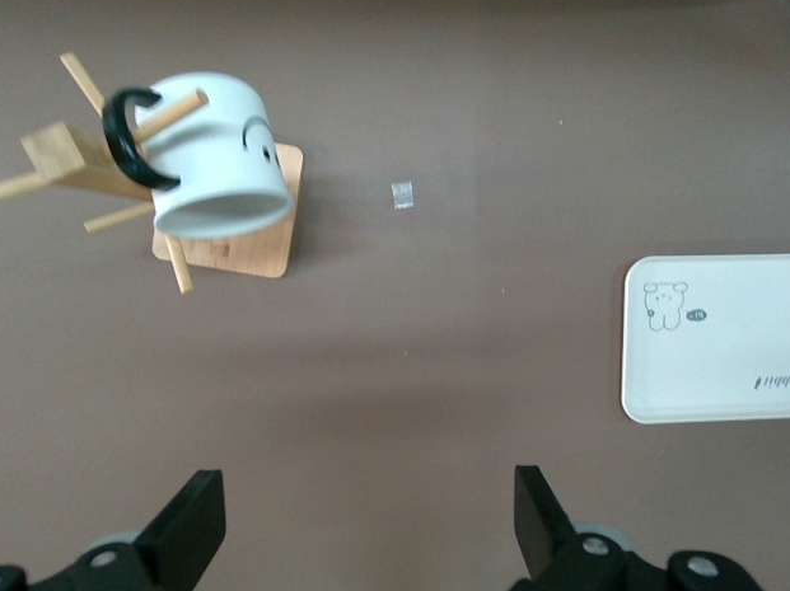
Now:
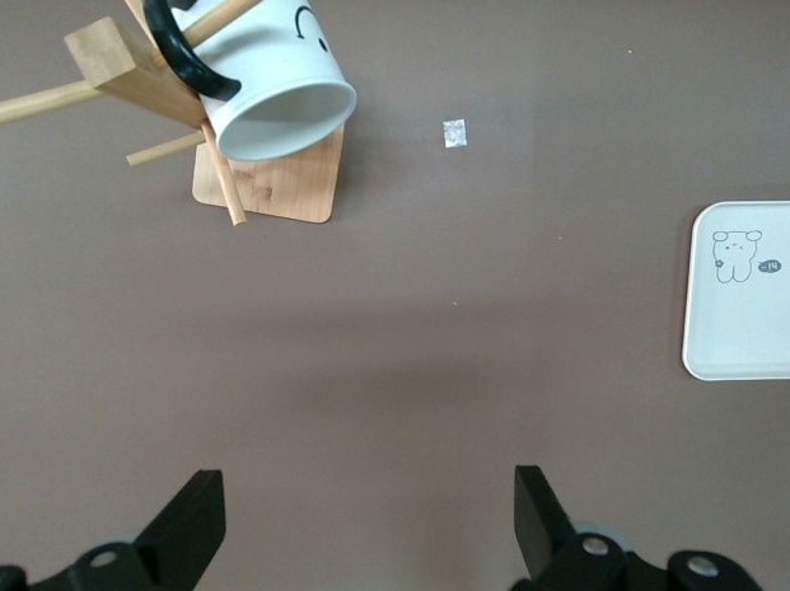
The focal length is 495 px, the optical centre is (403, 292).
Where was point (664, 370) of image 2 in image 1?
[605, 412]
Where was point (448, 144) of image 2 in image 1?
[397, 204]
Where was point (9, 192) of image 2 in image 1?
out of view
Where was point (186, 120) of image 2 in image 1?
[137, 196]
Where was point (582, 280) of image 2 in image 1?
[525, 329]
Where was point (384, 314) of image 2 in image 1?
[338, 364]
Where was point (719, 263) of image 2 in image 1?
[650, 313]
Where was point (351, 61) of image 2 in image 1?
[306, 129]
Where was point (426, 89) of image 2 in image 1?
[376, 154]
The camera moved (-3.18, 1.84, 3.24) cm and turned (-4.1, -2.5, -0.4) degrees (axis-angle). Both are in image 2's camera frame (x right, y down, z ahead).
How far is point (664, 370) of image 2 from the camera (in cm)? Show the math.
In image 1: (605, 412)
Lens distortion: small
Without the rotation = (605, 412) rotated by (4.1, 2.5, 0.4) degrees = (627, 378)
Disparity in x = 627 − 664 = -37 px
Pixels from centre = 627 − 403 = 224 px
Depth = (focal length × move right − pixels from centre × move ahead) / disparity = (495 × (-3.18) − 224 × 3.24) / (-37) = (-1574.1 − 725.76) / (-37) = -2299.86 / (-37) = 62.2 cm
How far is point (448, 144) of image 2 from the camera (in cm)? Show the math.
In image 1: (397, 204)
Lens distortion: small
Without the rotation = (397, 204) rotated by (4.1, 2.5, 0.4) degrees = (419, 167)
Disparity in x = 419 − 448 = -29 px
Pixels from centre = 419 − 403 = 16 px
Depth = (focal length × move right − pixels from centre × move ahead) / disparity = (495 × (-3.18) − 16 × 3.24) / (-29) = (-1574.1 − 51.84) / (-29) = -1625.94 / (-29) = 56.1 cm
